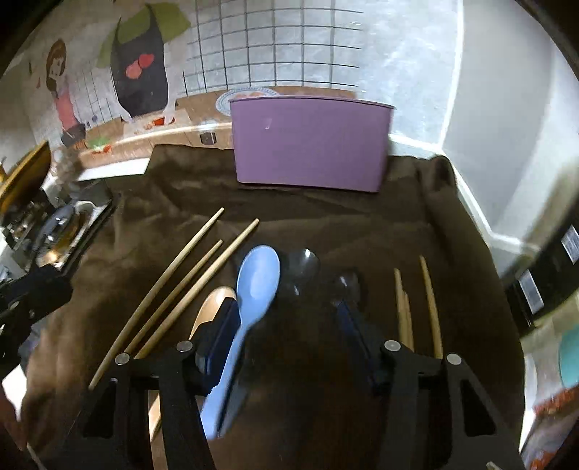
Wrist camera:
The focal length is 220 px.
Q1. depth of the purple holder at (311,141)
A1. About 22.2 cm

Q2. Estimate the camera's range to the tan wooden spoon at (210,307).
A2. About 16.7 cm

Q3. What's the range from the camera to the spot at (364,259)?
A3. About 19.5 cm

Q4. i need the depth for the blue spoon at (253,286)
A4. About 17.2 cm

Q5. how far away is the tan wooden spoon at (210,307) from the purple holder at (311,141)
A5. About 19.4 cm

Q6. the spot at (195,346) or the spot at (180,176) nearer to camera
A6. The spot at (195,346)

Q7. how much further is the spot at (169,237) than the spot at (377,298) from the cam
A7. About 4.8 cm

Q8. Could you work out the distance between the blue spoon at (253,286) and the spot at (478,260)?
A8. About 19.6 cm

